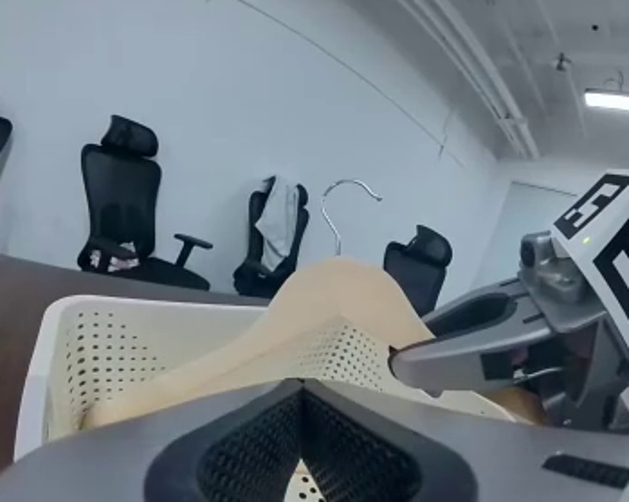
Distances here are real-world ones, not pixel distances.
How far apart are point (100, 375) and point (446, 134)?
3208 mm

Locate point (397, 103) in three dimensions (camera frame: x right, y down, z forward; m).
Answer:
(0.742, -1.297, 2.180)

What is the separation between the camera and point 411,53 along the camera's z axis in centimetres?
211.8

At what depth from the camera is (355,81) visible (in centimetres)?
192.6

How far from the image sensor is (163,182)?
148.4 centimetres

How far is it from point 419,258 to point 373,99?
145.1 centimetres

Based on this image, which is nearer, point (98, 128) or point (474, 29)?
point (98, 128)

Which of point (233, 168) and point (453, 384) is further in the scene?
point (233, 168)

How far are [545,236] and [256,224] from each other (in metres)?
1.600

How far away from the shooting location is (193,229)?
1657 millimetres

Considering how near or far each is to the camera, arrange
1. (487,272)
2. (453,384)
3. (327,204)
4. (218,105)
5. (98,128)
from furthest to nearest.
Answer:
(487,272) > (327,204) > (218,105) > (98,128) > (453,384)

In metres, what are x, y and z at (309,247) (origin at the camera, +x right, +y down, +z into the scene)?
(-0.042, -0.028, 2.125)

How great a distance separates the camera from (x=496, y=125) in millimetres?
3182

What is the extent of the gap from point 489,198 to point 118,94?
4.156 metres

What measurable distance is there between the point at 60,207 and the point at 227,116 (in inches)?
46.05

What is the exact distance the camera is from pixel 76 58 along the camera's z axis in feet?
3.271

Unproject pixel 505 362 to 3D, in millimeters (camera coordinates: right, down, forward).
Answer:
(109, 63, 132)

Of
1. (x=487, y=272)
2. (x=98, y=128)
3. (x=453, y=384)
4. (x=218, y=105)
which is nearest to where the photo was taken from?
(x=453, y=384)

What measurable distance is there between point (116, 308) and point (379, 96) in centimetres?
242.0

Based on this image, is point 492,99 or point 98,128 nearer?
point 98,128

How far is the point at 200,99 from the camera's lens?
1.444 meters

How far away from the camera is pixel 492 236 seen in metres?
3.293

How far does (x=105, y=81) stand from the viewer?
1.133 metres
